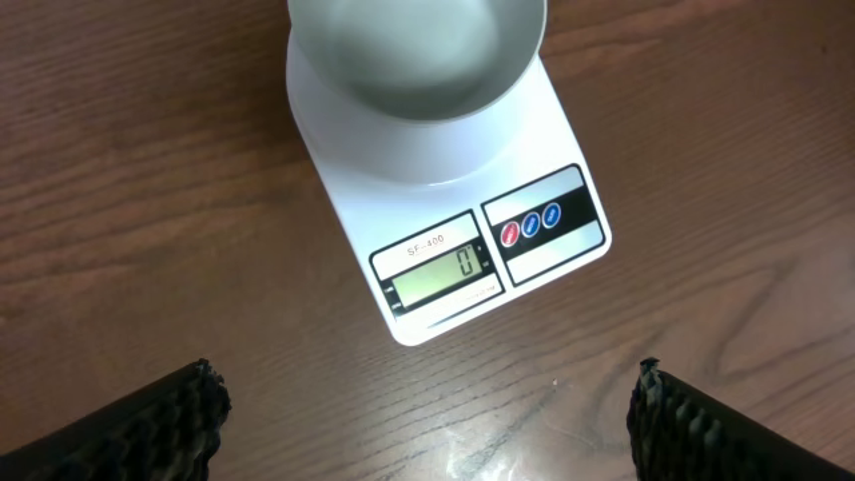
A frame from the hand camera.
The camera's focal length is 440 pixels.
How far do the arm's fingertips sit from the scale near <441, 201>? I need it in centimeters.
17.1 centimeters.
